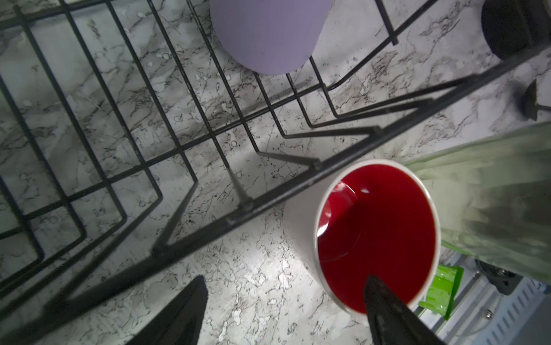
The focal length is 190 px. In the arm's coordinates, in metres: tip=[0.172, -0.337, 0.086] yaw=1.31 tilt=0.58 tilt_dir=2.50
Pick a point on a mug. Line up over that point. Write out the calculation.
Mug: pixel (375, 230)
Going straight down, the gripper lands at: (260, 244)
Gap right in the image ~ 0.095 m
Gap up in the image ~ 0.013 m
Image right, in the arm's axes = (cos(yaw), sin(yaw)) = (cos(1.31), sin(1.31)) = (0.258, 0.966)
Image up, in the arm's axes = (-sin(yaw), cos(yaw)) = (-0.966, 0.258)
Move = gap right * image right + gap up * image up = 0.095 * (0.258, 0.966) + 0.013 * (-0.966, 0.258) = (0.012, 0.095) m
New position = tip + move = (0.172, -0.337) + (0.012, 0.095) = (0.184, -0.242) m
Length of the move = sqrt(0.012**2 + 0.095**2) = 0.096 m
Lined up already (within 0.02 m)? 0.096 >= 0.02, so no
